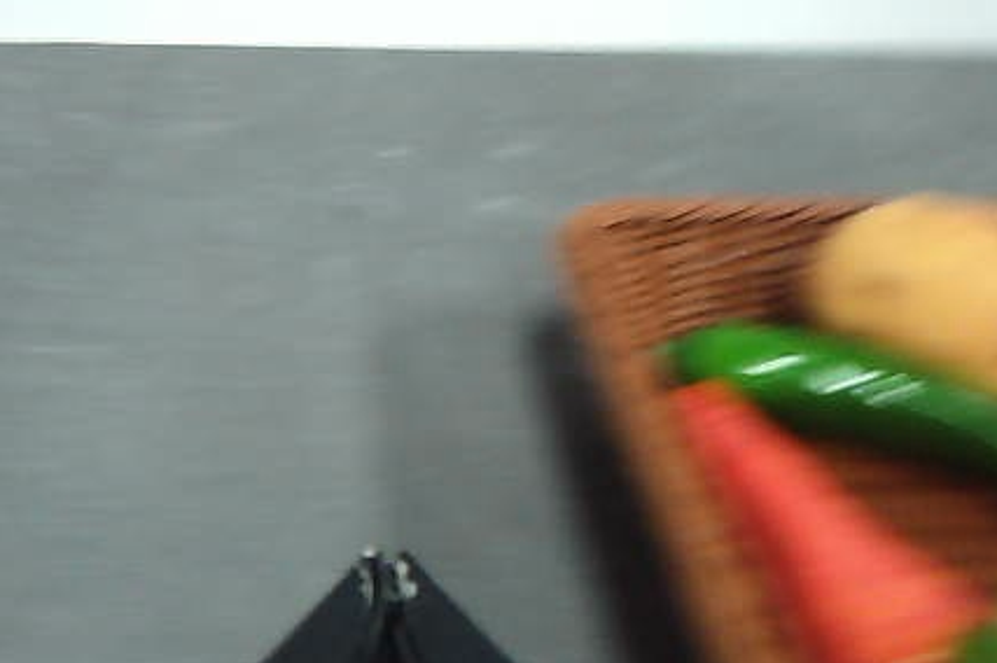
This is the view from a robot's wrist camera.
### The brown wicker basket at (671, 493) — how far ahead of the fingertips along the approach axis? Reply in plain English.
That'd be 10.9 centimeters.

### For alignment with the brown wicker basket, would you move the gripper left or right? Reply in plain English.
Confirmed: right.

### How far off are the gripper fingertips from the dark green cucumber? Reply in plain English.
That's about 24.5 centimeters.

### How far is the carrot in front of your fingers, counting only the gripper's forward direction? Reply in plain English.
10.8 centimeters in the pointing direction.

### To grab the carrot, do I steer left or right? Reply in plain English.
Looks like right.

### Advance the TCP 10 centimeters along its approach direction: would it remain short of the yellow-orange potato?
yes

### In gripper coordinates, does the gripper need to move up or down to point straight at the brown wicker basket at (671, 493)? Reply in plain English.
Move down.

